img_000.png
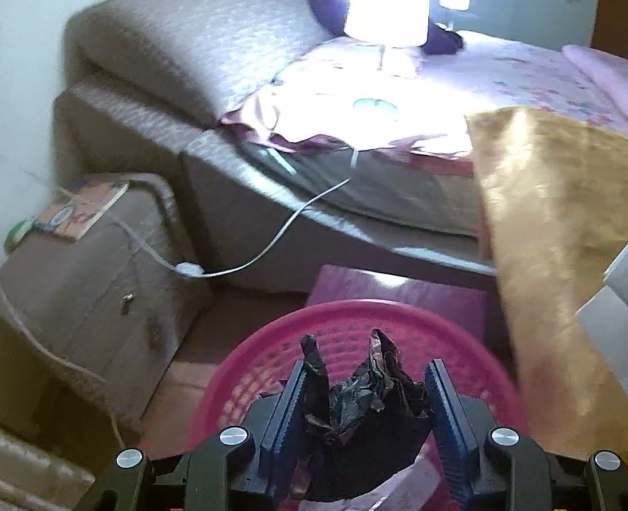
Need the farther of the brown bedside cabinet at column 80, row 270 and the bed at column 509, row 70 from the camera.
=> the bed
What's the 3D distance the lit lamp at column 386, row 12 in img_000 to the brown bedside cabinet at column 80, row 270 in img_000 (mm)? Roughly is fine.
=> 750 mm
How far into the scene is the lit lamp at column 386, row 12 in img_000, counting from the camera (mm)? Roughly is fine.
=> 556 mm
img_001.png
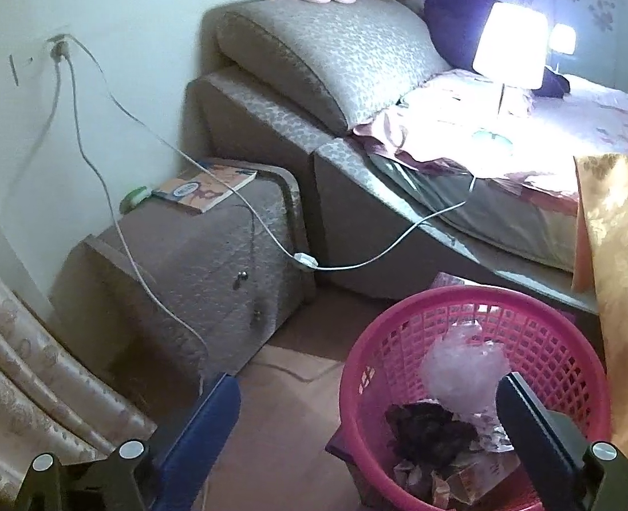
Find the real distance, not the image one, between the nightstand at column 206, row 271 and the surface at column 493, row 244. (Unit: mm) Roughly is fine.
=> 623 mm
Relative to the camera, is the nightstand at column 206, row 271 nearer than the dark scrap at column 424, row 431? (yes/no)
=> no
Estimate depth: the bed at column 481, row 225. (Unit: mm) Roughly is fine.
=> 712 mm
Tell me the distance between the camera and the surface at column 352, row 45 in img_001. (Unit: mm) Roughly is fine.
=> 891 mm
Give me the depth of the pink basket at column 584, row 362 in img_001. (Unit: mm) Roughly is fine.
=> 209 mm
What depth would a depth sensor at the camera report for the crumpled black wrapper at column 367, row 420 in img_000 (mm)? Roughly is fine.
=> 94 mm
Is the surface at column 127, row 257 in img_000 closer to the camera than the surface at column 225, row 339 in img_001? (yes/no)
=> yes
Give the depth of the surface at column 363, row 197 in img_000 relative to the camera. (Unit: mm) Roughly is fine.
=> 707 mm
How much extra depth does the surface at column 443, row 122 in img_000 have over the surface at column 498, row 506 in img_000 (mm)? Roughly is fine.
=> 642 mm
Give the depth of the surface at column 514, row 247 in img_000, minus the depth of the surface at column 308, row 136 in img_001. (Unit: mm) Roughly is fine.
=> -594 mm
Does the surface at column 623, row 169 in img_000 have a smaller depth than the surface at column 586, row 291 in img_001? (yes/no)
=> yes
